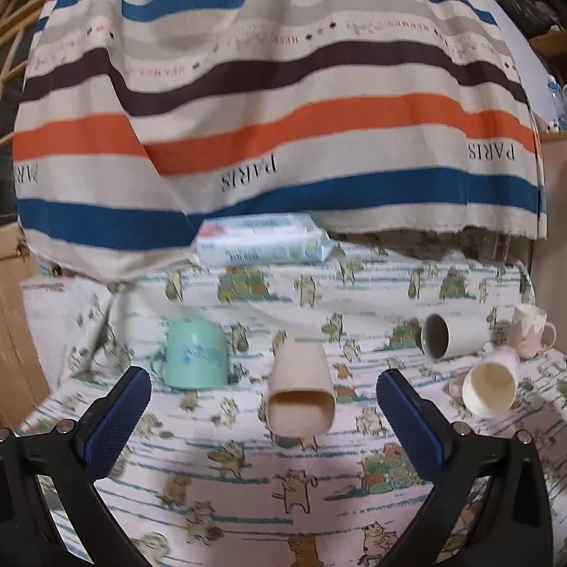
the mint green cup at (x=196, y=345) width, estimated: 8.6 cm
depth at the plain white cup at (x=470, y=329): 34.6 cm
